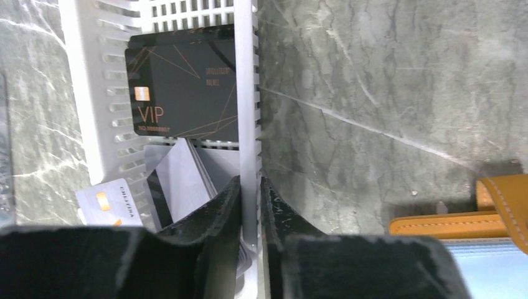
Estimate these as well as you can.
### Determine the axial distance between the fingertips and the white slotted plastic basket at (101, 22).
About 74 mm along the axis.

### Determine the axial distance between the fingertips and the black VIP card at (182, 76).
About 50 mm along the axis.

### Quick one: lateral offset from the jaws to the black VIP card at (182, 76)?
41 mm left to line up with the black VIP card at (182, 76).

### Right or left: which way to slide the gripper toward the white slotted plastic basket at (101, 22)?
I'd say left.

